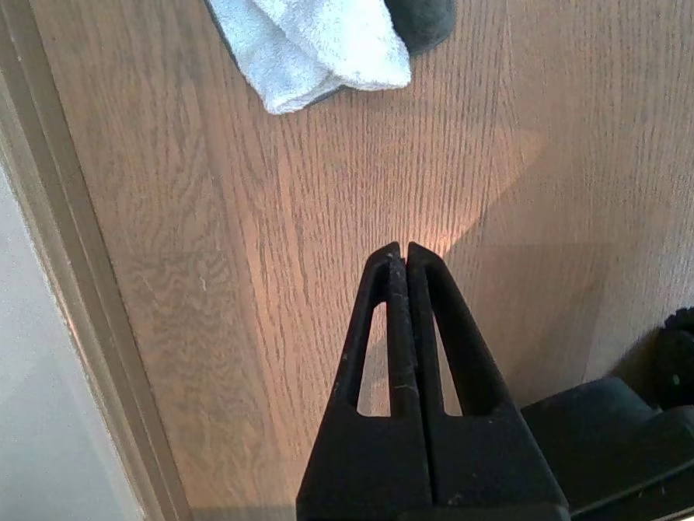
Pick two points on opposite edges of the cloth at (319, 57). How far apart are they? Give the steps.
True size ≈ 14.2 cm
Endpoints: (234, 57), (408, 57)
Size in the image = 408 − 234 = 174 px
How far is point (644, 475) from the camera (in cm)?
35.3
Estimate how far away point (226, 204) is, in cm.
47.7
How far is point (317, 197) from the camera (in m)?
0.473
